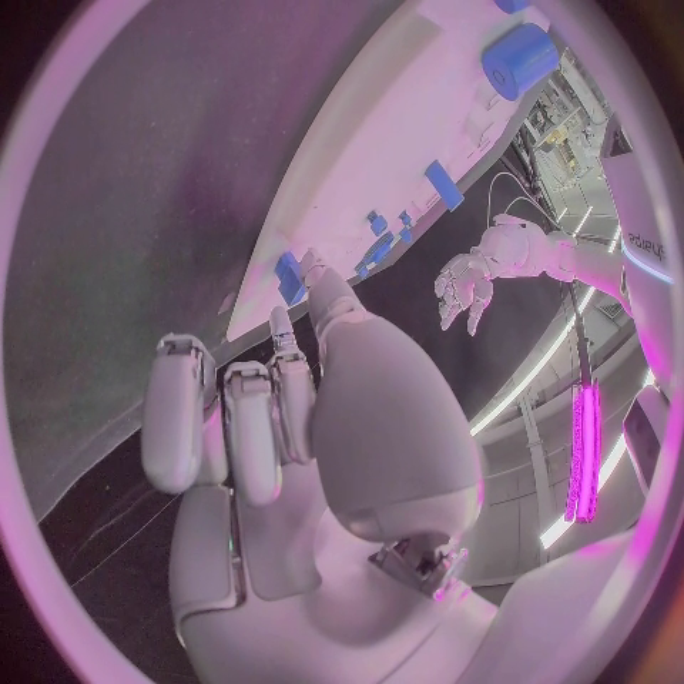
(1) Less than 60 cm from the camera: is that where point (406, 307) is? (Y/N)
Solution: N
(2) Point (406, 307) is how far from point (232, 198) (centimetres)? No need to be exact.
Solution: 108 cm
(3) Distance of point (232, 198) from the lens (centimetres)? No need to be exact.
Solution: 7 cm
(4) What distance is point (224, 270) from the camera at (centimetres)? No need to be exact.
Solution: 10 cm
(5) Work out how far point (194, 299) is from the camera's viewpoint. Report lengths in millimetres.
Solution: 94 mm
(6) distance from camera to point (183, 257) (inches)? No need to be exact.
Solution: 3 in
